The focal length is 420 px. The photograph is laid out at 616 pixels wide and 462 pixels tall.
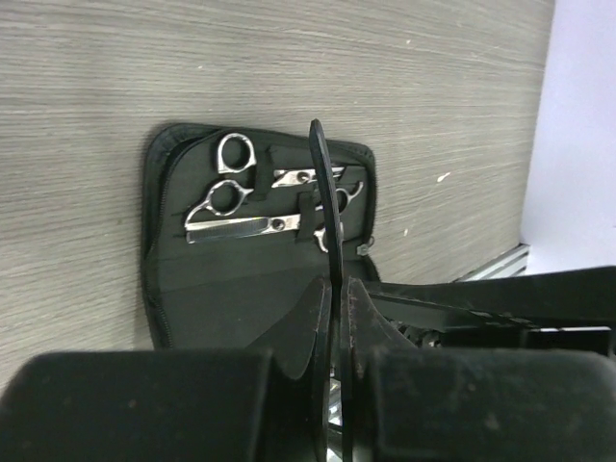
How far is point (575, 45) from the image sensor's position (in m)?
0.61

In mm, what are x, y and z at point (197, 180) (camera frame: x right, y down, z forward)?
(-70, -32, 273)

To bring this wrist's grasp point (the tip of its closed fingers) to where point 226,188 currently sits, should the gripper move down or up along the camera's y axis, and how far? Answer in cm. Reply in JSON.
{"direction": "up", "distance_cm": 4.8}

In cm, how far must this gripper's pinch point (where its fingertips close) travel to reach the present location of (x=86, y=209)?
16.1

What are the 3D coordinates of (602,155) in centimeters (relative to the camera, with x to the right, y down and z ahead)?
(46.4, -11.9, 61.6)

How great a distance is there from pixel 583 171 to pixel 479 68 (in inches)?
11.82

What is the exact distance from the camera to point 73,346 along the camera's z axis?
25.0 centimetres

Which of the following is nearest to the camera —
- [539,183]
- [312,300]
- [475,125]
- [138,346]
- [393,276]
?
[312,300]

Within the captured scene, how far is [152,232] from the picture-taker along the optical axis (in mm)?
260

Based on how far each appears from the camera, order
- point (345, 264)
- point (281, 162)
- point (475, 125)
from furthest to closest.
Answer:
point (475, 125) > point (345, 264) > point (281, 162)

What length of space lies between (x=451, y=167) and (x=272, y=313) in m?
0.30

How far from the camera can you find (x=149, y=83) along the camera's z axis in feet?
0.81

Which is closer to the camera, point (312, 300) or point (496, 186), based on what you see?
point (312, 300)

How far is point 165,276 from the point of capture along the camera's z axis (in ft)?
0.89

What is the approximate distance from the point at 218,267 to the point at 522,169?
0.56 m

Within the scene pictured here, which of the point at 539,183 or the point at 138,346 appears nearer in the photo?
the point at 138,346

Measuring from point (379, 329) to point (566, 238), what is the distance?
0.73 m

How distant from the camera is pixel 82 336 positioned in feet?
0.83

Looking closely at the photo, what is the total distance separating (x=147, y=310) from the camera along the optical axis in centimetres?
26.4

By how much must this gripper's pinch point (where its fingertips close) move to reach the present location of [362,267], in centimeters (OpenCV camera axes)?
(4.3, 1.6, 24.3)

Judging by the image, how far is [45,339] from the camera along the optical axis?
0.24m

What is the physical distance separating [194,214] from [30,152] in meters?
0.09

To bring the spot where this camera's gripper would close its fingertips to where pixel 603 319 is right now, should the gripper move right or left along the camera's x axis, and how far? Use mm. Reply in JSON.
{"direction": "right", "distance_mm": 103}

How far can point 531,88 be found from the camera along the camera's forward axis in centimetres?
60.9

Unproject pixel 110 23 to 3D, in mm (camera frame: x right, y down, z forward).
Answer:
(-103, -109, 226)

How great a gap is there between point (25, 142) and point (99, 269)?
77mm
